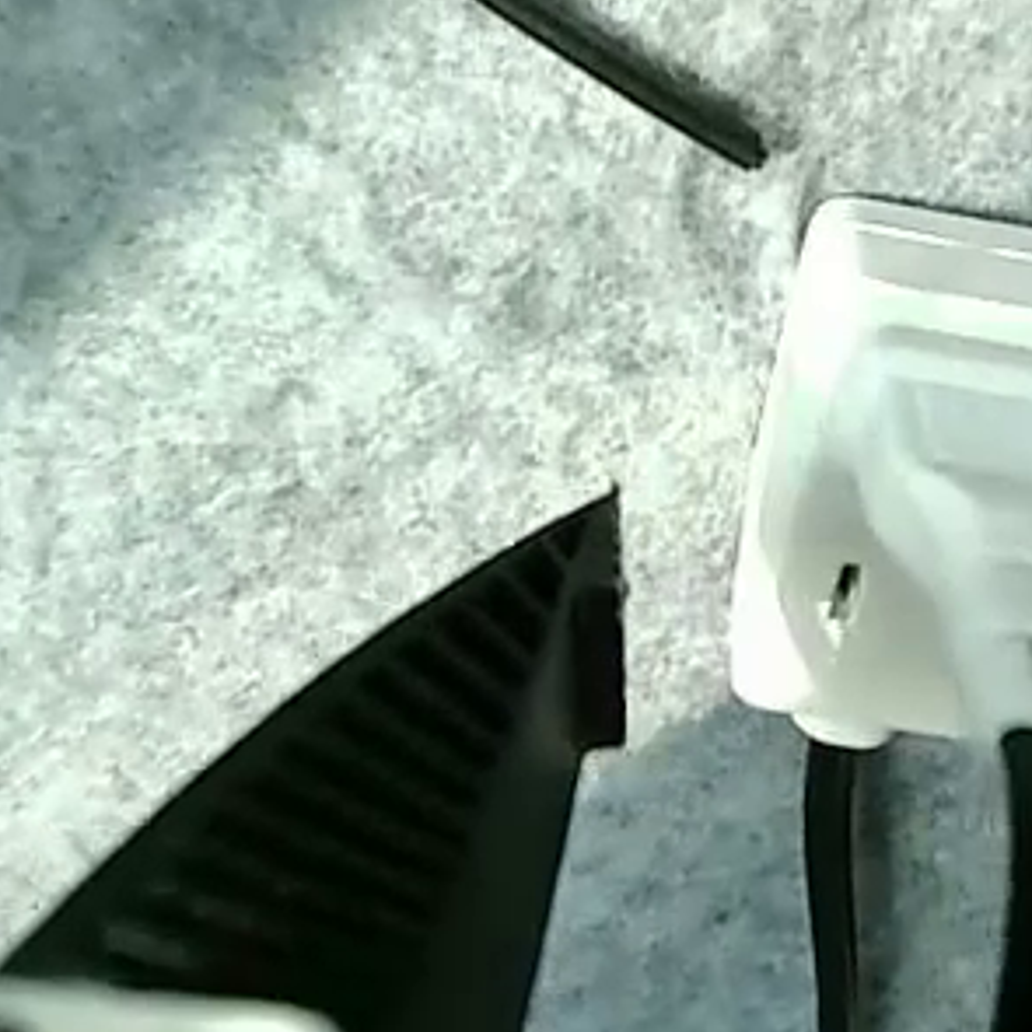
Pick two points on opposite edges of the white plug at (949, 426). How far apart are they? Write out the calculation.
Actual span ≈ 4.7 cm
Endpoints: (908, 733), (978, 216)
Span in pixels = sqrt((978 - 908)^2 + (733 - 216)^2) = 522 px
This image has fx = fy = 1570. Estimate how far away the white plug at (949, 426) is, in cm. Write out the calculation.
Depth = focal length * actual span / span in pixels = 1570 * 4.7 / 522 = 14.1 cm
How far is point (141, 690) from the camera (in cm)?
17.5
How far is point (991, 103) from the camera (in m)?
0.141
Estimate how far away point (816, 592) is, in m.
0.140
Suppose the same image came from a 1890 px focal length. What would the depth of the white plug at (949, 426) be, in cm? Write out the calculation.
Depth = focal length * actual span / span in pixels = 1890 * 4.7 / 522 = 17.0 cm
